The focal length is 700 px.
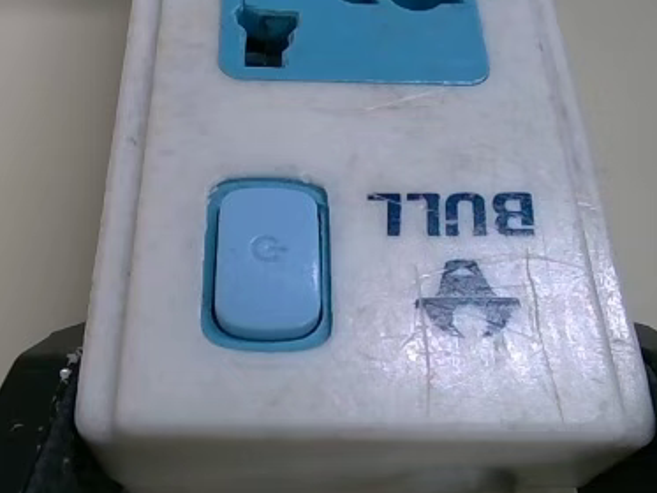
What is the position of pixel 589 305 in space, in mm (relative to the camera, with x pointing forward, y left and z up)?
(73, -27, -6)

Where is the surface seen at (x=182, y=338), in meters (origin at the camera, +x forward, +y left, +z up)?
(0.067, 0.014, -0.009)

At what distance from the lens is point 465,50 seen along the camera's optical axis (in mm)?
89

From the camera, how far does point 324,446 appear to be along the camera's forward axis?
0.066 metres

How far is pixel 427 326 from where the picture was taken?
0.230 feet

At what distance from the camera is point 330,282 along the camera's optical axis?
2.83 inches

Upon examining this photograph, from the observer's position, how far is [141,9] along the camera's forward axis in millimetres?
90

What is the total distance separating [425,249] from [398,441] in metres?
0.021

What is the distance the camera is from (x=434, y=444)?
6.6cm

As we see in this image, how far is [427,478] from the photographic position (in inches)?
2.90

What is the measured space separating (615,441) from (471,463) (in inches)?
0.55

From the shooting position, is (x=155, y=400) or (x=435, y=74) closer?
(x=155, y=400)

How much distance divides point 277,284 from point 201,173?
0.016m

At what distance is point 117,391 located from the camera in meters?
0.064

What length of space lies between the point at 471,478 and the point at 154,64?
6.1cm

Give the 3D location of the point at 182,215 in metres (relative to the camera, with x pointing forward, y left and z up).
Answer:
(0.074, 0.016, 0.003)

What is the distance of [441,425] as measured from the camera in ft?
0.215

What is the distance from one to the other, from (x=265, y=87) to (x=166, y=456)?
4.4cm

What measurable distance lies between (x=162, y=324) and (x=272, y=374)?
0.039 ft
